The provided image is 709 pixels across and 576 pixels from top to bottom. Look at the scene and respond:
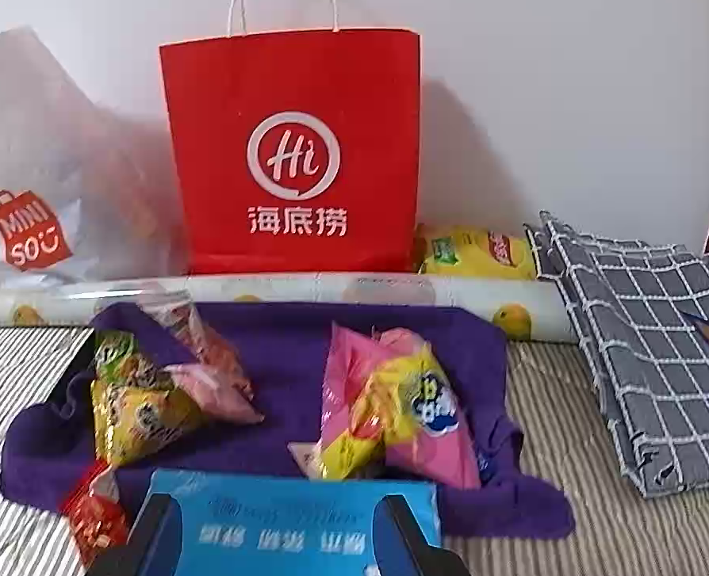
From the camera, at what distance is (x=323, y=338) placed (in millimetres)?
434

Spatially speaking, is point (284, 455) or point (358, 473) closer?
point (358, 473)

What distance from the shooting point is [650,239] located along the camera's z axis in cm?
59.0

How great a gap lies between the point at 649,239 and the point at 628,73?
22.7 centimetres

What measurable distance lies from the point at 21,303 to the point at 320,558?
43.3 cm

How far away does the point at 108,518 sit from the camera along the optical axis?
225 millimetres

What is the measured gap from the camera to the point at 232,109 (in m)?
0.42

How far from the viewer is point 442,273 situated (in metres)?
0.49

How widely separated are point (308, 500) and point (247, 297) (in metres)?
0.25

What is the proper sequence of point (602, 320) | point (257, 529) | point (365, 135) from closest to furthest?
point (257, 529) → point (602, 320) → point (365, 135)

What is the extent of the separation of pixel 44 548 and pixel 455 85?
1.916 feet

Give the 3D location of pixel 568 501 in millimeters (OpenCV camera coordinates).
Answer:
(150, 134, 284)

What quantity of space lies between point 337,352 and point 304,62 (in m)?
0.25

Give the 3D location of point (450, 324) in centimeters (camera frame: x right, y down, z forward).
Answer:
(8.5, 3.0, 42.9)

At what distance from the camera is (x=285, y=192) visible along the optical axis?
0.45 metres

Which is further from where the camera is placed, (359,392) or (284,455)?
(284,455)

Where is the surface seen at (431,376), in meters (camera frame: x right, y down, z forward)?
(0.047, 0.052, 0.291)

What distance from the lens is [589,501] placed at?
29.6cm

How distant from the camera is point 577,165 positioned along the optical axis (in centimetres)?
55.5

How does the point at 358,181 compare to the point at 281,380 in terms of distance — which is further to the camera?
the point at 358,181

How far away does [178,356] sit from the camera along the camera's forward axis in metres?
0.41

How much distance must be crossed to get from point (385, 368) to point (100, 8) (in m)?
0.53

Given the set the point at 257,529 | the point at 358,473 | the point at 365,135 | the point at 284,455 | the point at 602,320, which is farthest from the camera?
the point at 365,135
